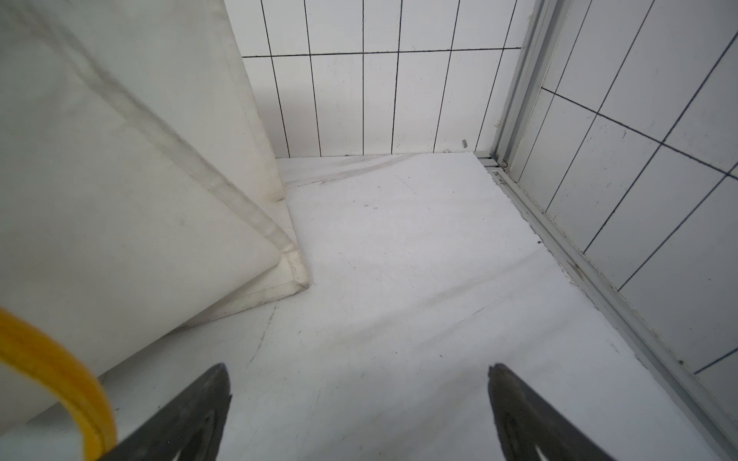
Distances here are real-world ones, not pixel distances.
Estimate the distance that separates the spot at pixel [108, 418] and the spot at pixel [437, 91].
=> Roughly 46.1 cm in a straight line.
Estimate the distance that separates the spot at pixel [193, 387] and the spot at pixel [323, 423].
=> Roughly 10.5 cm in a straight line.
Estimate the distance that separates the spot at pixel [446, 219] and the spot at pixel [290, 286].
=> Roughly 19.1 cm in a straight line.
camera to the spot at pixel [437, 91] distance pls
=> Looks like 40.7 cm.
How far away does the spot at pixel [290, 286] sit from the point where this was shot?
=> Close to 22.9 cm.
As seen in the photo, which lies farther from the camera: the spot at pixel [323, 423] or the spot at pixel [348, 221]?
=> It's the spot at pixel [348, 221].
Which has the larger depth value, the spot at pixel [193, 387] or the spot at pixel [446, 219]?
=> The spot at pixel [446, 219].
